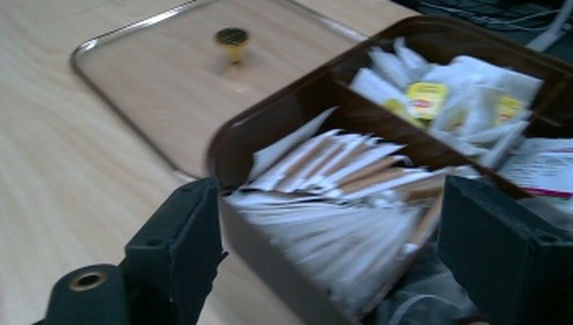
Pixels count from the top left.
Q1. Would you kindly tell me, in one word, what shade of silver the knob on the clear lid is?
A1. Gold

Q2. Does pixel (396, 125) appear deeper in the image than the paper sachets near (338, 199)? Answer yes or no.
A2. yes

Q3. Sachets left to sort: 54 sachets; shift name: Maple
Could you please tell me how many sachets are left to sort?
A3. There are 54 sachets left to sort.

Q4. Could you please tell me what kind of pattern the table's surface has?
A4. The table has a pale wood-grain pattern.

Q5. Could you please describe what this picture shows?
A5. A gripper is reaching towards a dark brown divided box full of paper sachets and packets, with a clear lid with a gold-coloured knob lying beside it on a light wooden table.

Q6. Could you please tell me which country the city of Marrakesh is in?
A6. Marrakesh is in Morocco.

